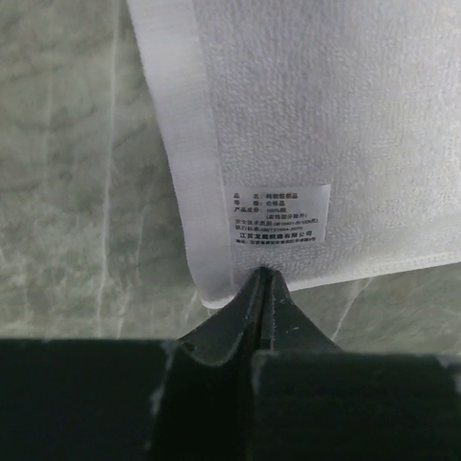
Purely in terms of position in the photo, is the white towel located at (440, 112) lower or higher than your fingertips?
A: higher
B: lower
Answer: A: higher
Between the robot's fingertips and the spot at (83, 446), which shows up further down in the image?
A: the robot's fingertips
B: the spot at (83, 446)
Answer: B: the spot at (83, 446)
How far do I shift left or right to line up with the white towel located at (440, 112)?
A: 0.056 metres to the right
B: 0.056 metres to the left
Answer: A: 0.056 metres to the right
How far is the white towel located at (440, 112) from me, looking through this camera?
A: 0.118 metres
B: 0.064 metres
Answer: A: 0.118 metres
